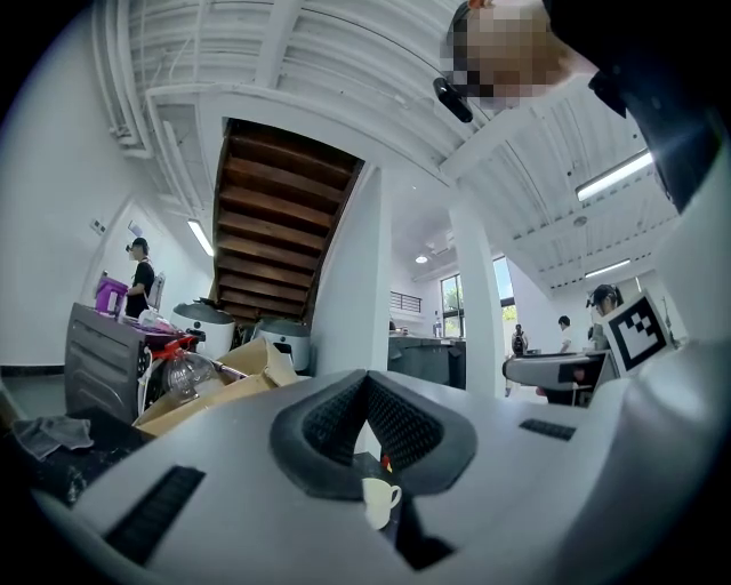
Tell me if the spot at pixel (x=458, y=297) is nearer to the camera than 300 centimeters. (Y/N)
N.
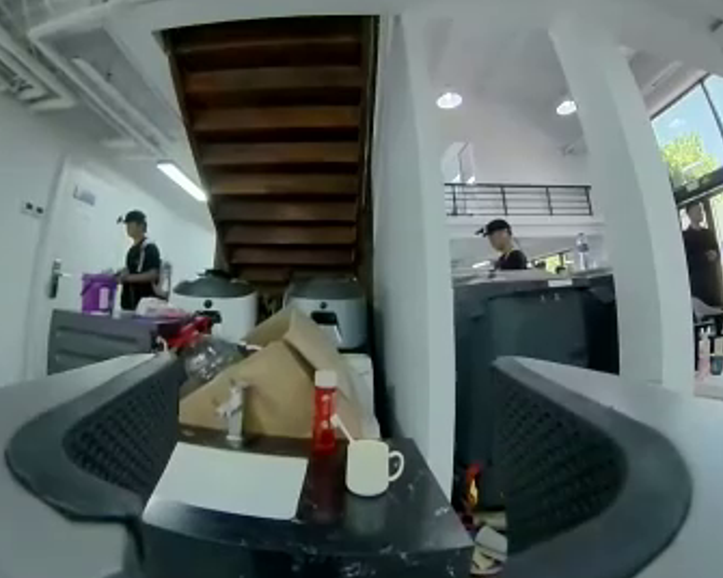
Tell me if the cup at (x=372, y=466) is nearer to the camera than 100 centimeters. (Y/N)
Y.
